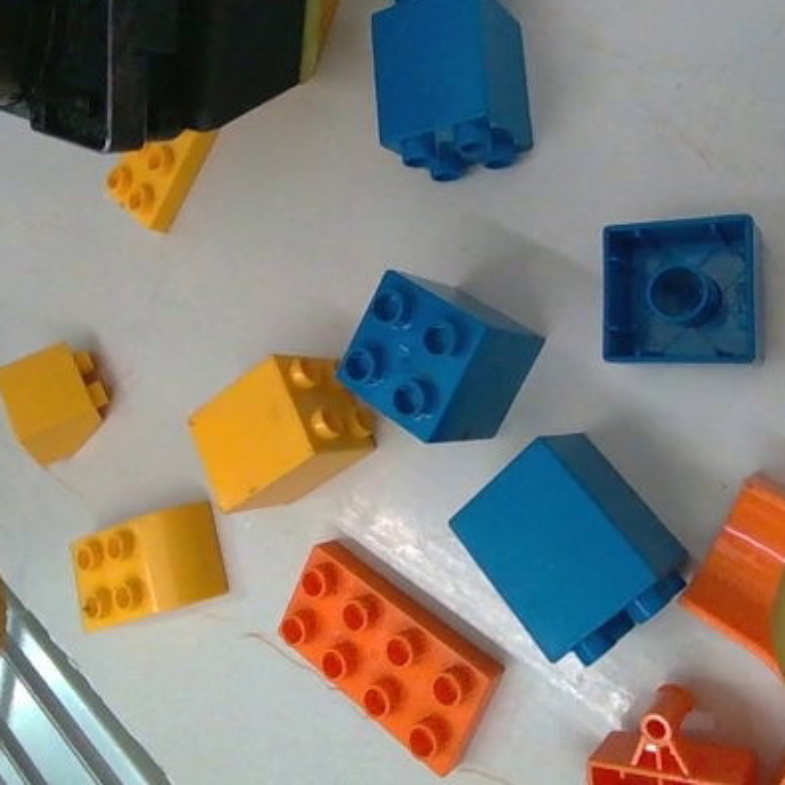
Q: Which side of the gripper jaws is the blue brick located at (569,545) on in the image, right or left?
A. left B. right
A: B
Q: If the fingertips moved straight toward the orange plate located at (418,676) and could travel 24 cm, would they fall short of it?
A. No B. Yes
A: A
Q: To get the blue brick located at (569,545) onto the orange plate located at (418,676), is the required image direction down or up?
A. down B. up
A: A
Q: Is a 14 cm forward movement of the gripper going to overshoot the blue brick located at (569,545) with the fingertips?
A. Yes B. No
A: A
